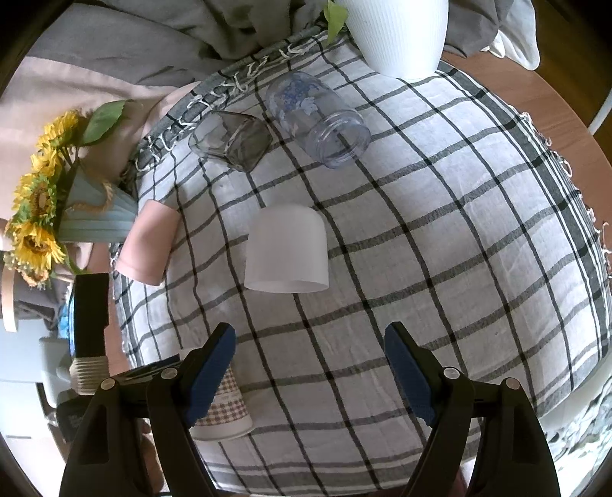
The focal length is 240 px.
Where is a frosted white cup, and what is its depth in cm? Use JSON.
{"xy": [287, 249], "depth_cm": 16.5}
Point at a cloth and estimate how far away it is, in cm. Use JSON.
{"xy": [439, 249], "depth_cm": 18.4}
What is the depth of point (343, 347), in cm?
19.8
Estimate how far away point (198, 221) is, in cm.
28.7
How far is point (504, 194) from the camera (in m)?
0.165
